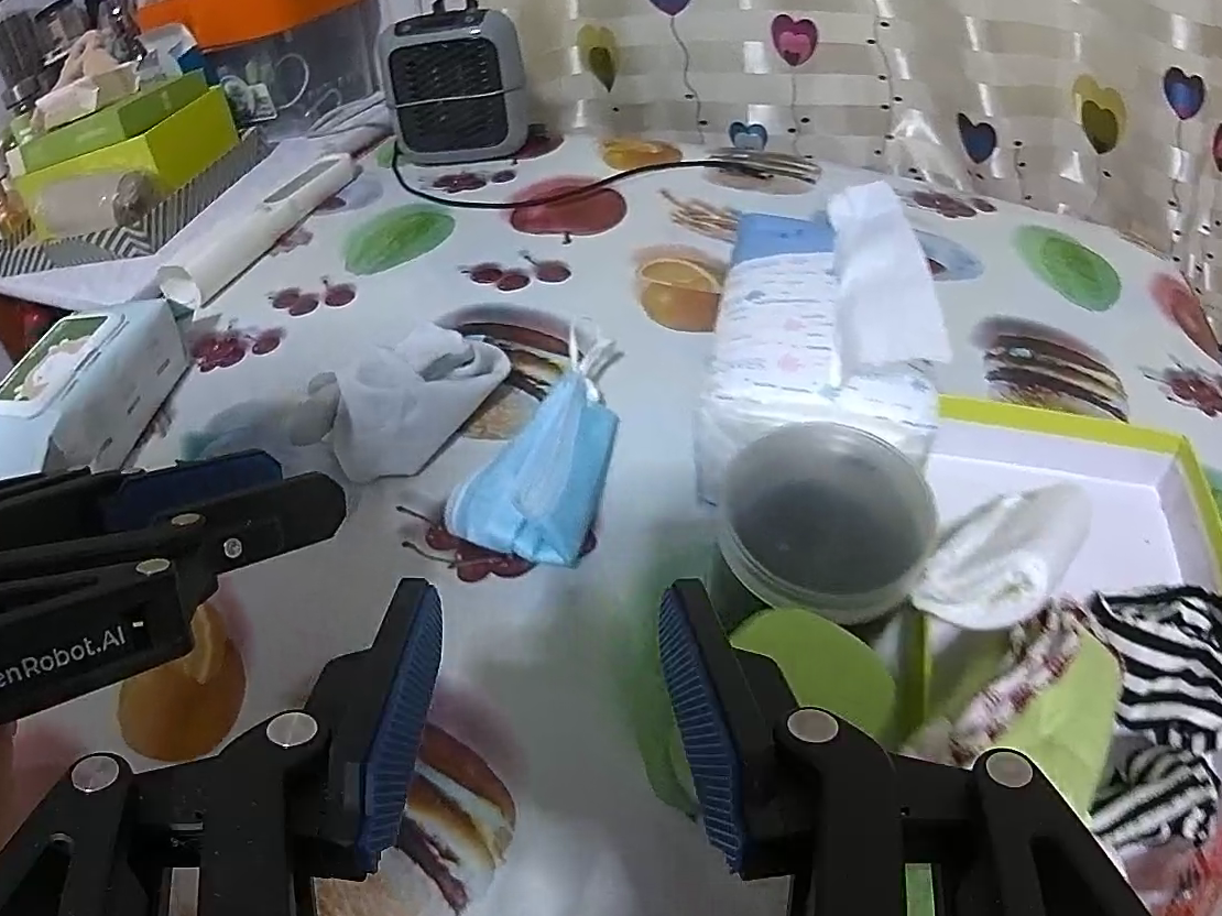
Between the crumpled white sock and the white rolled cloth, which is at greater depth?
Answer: the crumpled white sock
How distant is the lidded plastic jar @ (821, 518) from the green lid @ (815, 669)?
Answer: 5.0 cm
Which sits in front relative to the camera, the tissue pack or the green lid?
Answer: the green lid
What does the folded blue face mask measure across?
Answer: 4.6 cm
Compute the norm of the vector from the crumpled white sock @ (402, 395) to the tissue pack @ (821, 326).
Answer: 16.6 cm
